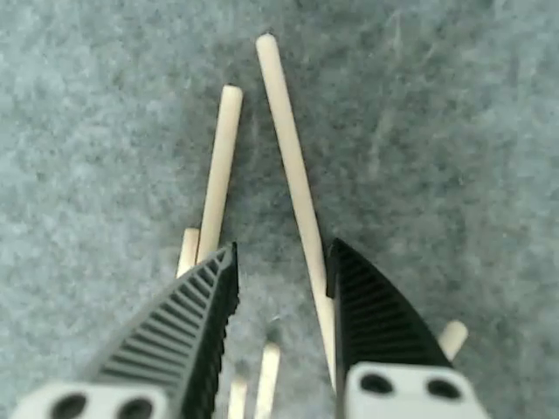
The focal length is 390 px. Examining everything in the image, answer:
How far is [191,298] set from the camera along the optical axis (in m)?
0.10

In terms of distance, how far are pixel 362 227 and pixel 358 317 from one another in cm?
3.8

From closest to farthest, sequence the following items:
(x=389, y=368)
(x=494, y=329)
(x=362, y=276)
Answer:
(x=389, y=368)
(x=362, y=276)
(x=494, y=329)

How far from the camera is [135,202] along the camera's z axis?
5.11 inches

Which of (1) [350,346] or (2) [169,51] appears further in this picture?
(2) [169,51]

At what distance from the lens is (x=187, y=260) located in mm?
130

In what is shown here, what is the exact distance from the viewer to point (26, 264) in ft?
0.46

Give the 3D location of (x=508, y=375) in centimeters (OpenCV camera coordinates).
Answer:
(7.4, 5.3, 12.7)

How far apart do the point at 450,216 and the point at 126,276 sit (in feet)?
0.35

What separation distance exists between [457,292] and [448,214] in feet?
0.08

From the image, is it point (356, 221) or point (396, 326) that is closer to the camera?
point (396, 326)

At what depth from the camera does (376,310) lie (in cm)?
9.3

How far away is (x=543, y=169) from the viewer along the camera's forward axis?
4.45 inches

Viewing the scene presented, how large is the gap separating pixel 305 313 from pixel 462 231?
55 millimetres

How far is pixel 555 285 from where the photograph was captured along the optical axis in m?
0.12

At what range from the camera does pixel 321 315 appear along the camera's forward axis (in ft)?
0.42

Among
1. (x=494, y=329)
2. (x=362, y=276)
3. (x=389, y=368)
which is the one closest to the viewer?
(x=389, y=368)

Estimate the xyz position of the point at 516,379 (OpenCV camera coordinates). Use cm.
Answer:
(7.7, 5.5, 12.7)

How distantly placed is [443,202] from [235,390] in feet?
0.31

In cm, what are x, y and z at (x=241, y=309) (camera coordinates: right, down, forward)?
(-1.2, 3.4, 13.3)

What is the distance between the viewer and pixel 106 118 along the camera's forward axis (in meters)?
0.12

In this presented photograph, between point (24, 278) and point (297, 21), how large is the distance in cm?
12.7

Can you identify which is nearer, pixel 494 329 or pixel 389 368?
pixel 389 368
